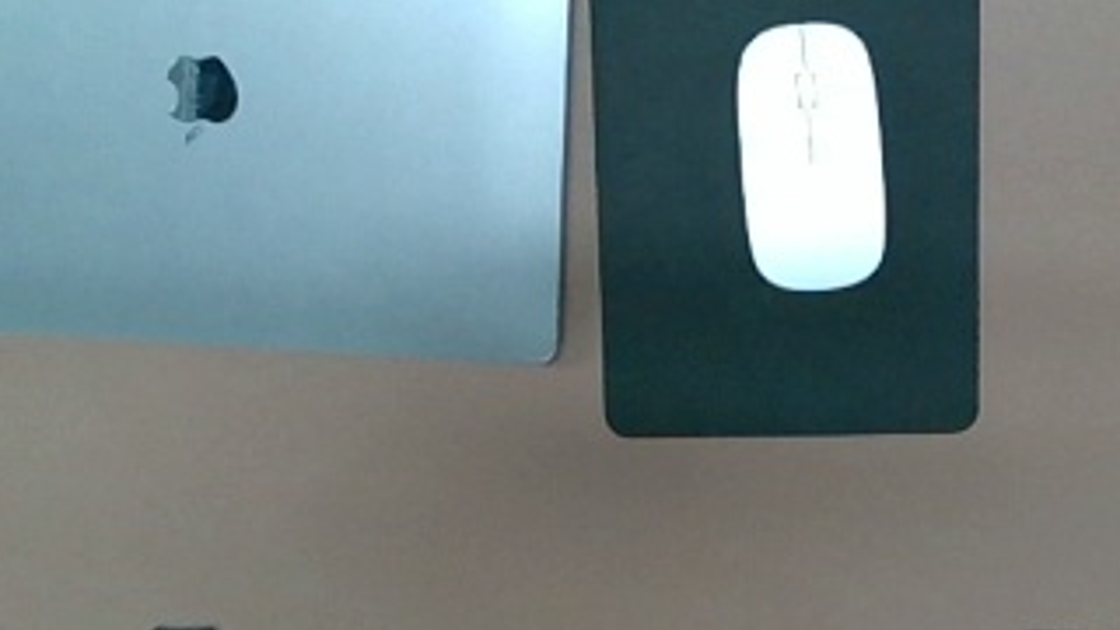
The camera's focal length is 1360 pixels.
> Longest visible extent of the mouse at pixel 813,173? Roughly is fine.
Approximately 12 cm.
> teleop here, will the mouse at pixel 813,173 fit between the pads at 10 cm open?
Yes.
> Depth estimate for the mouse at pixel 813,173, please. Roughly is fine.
Approximately 58 cm.
